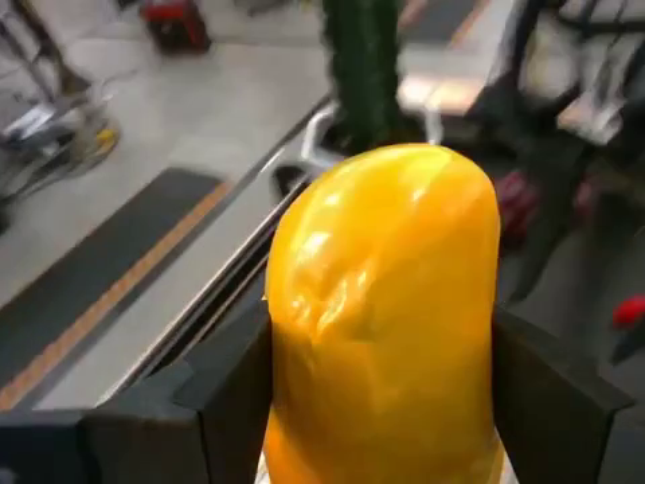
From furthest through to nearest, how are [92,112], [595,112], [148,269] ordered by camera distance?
1. [92,112]
2. [148,269]
3. [595,112]

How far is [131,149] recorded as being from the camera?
273.6cm

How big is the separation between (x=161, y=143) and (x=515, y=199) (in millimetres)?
2611

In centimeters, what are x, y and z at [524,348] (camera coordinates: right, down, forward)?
(3.8, 2.0, 7.9)

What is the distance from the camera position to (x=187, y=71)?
3.47 metres

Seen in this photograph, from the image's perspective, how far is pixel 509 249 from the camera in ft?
1.54

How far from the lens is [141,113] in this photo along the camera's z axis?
308.5cm

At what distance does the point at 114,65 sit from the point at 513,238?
13.920ft

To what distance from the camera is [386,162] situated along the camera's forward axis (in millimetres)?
90

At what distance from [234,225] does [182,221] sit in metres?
0.29

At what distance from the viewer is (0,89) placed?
11.561 feet

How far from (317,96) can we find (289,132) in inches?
16.50

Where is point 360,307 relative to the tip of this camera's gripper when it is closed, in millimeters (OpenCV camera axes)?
(-7, -8, -28)

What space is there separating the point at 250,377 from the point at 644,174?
0.20 meters

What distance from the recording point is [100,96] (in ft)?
11.42

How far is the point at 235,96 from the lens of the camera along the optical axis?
9.735 feet

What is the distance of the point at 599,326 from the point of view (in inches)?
15.11

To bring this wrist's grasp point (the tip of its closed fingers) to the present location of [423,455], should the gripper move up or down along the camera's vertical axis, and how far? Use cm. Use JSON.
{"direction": "down", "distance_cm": 2.3}

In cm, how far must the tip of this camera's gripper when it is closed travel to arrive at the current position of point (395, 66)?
31.7

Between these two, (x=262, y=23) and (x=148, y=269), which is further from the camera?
(x=262, y=23)

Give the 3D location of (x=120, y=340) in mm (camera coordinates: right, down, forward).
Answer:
(-757, 371, 1647)

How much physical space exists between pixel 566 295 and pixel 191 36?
374.1cm

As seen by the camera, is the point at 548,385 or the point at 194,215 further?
the point at 194,215

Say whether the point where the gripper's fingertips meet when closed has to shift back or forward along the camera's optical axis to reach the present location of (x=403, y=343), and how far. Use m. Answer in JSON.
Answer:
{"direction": "back", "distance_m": 0.026}

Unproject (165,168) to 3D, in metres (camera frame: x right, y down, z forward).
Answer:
(-0.875, -0.410, 2.470)

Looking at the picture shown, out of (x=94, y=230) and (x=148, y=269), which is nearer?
(x=148, y=269)

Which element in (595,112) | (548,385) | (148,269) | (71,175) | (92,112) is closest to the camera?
(548,385)
